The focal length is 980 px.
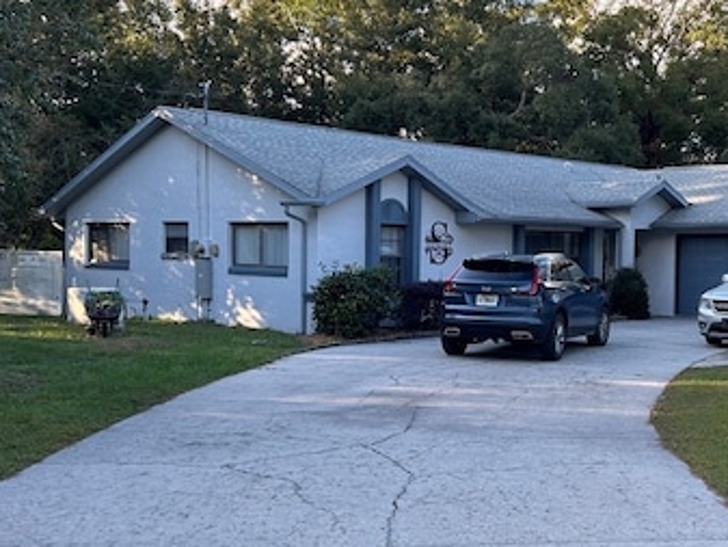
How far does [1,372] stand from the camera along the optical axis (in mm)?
14579

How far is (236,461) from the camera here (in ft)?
29.4

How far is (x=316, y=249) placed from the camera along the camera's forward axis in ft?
67.3

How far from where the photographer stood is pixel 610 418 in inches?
435

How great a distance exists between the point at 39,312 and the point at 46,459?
18.7 m

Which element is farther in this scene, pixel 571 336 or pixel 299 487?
pixel 571 336

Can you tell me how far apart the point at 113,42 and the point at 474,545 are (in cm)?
3853

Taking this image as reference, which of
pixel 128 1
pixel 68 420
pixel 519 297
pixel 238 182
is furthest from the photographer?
pixel 128 1

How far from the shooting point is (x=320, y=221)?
20.5 meters

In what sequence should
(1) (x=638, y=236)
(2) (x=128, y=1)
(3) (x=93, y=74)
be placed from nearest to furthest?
(1) (x=638, y=236)
(3) (x=93, y=74)
(2) (x=128, y=1)

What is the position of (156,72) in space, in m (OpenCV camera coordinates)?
(-8.16, -7.98, 40.37)

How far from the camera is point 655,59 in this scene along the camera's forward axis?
49128 millimetres

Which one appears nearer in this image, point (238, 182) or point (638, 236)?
point (238, 182)

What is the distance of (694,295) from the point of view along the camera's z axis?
2681cm

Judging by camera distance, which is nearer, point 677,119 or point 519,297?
point 519,297

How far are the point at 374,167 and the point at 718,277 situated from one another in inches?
431

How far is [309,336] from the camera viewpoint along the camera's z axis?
20158 mm

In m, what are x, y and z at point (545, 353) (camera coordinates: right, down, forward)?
(3.07, 1.35, 16.41)

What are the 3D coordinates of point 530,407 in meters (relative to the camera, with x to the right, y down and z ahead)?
(2.02, 1.63, 11.80)

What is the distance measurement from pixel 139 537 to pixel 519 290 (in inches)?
407

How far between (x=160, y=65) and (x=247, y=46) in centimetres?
603

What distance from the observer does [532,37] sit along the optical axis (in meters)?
43.6

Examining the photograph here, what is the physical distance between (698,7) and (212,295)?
36672mm
